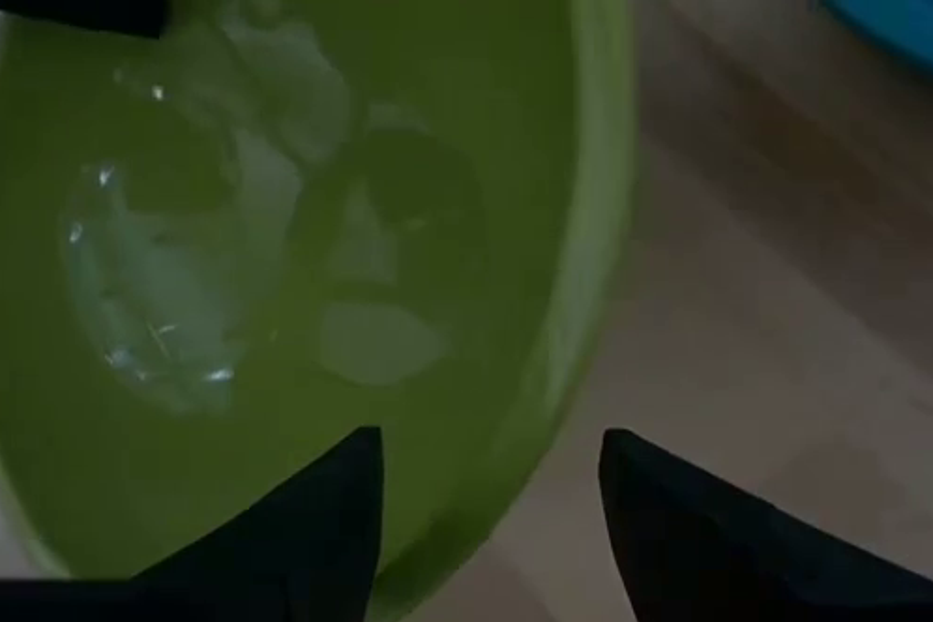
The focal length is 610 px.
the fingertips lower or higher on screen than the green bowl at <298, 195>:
Lower
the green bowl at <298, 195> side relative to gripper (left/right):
Left
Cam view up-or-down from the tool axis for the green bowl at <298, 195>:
Up
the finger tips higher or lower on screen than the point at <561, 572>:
Higher
